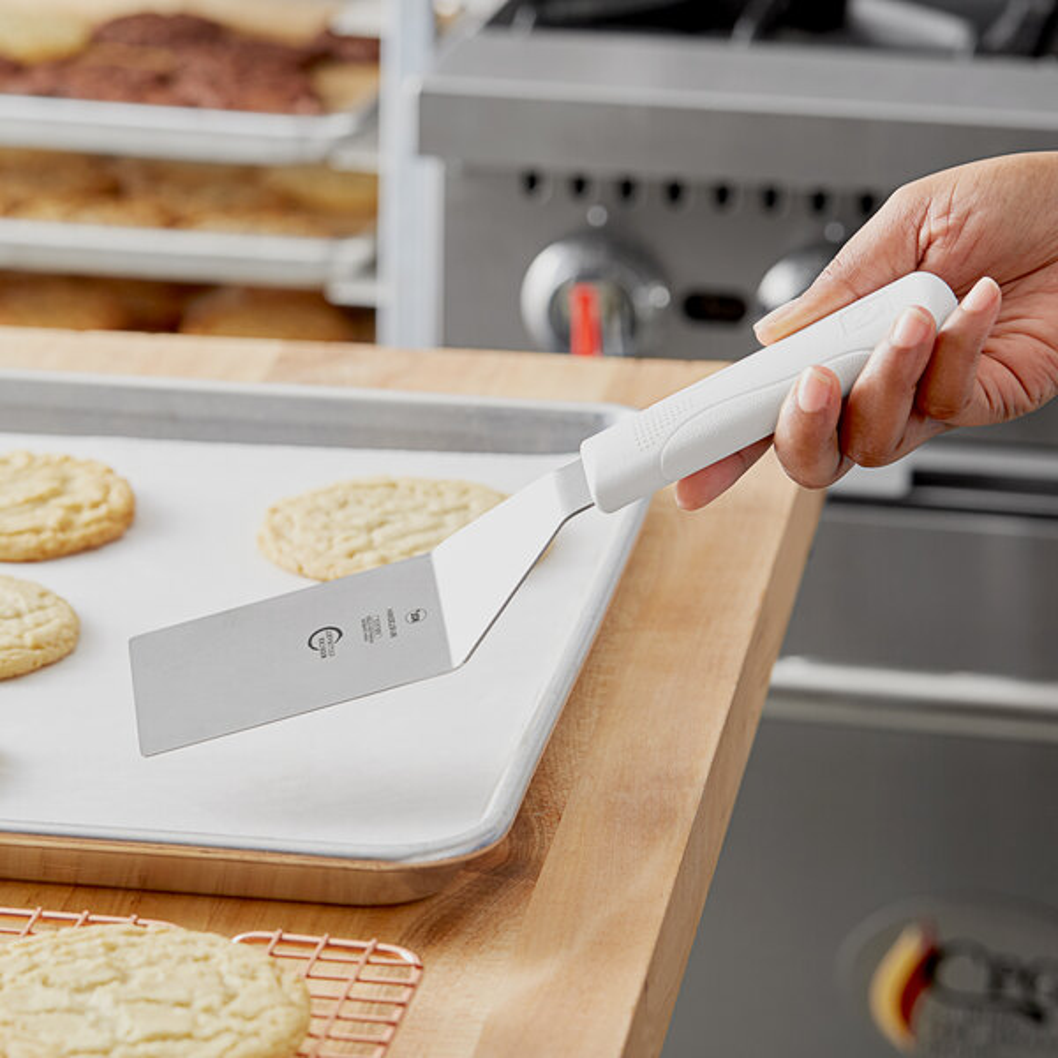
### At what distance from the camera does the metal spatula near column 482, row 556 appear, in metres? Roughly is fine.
0.78 metres.

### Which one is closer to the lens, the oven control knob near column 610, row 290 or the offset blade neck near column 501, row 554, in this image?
Should be the offset blade neck.

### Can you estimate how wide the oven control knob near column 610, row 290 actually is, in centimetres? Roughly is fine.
About 7 centimetres, judging by the image.

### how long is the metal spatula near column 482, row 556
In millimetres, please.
Estimated 260 millimetres.

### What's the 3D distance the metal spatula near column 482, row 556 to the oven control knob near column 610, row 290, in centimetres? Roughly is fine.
Roughly 49 centimetres.

